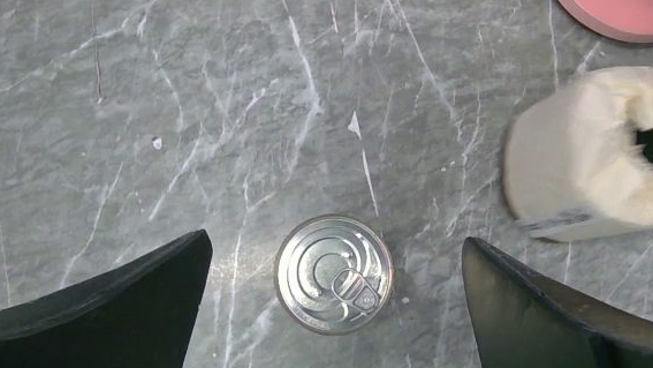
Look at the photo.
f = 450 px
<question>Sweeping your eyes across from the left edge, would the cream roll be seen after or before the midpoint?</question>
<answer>after</answer>
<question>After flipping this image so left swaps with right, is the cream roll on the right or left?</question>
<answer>left</answer>
